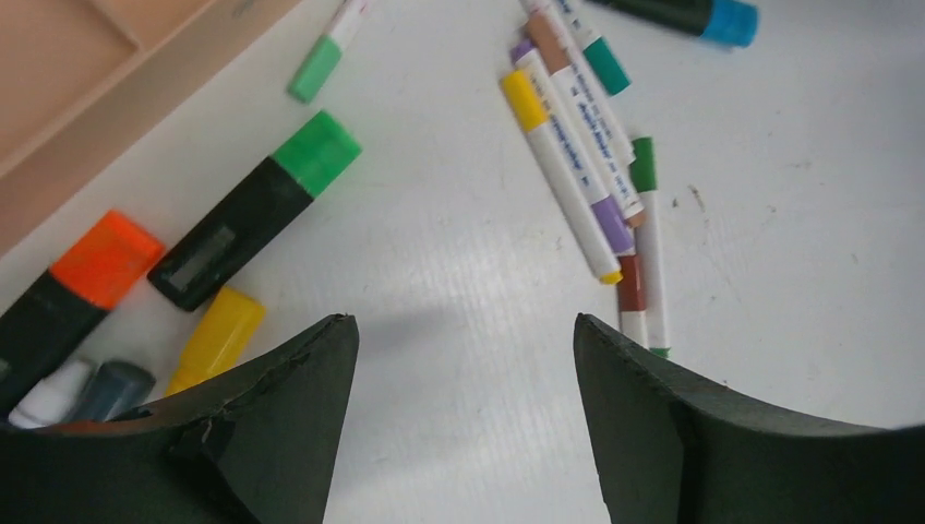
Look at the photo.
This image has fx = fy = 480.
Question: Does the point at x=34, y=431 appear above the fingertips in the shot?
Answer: No.

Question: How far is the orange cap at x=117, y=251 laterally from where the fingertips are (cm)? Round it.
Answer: left 14

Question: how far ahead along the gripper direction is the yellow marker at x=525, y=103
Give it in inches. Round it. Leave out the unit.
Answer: 5

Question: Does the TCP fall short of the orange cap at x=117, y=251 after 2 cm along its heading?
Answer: Yes.

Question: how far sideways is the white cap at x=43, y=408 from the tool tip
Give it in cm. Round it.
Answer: left 16

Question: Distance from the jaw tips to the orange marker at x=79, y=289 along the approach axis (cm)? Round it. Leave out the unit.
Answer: 3

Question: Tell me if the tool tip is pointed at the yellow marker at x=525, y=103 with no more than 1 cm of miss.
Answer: No.

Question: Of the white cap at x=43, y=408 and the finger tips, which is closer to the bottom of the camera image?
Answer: The white cap at x=43, y=408.

